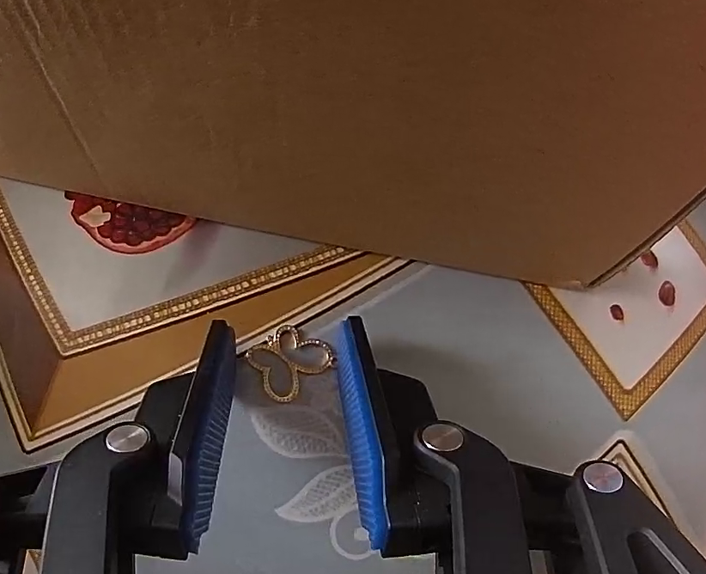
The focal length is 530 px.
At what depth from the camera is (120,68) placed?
0.273 ft

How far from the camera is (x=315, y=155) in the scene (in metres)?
0.102

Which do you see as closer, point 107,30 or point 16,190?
point 107,30

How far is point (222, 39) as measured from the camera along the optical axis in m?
0.074

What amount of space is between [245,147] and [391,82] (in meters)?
0.037

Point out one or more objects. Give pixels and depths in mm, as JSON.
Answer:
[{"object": "box", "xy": [317, 59], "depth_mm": 76}, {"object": "gold butterfly pendant", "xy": [291, 364], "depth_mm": 129}, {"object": "table", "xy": [136, 334], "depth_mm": 127}]

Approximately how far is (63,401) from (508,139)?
0.119 m

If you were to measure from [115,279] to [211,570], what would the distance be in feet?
0.261

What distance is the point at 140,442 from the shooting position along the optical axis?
7.6 cm

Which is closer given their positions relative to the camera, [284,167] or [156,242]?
[284,167]

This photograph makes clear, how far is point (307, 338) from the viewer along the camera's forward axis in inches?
5.20

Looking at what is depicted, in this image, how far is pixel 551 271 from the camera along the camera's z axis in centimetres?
13.3

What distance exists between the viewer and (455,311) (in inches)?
5.45

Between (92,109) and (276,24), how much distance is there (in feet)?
0.170

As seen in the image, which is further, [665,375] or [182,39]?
[665,375]

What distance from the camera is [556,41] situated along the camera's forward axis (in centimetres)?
6.5

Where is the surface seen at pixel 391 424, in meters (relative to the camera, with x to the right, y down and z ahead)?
(0.007, 0.023, 0.087)

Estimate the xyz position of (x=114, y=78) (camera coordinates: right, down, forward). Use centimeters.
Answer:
(-4.4, -3.8, 8.6)
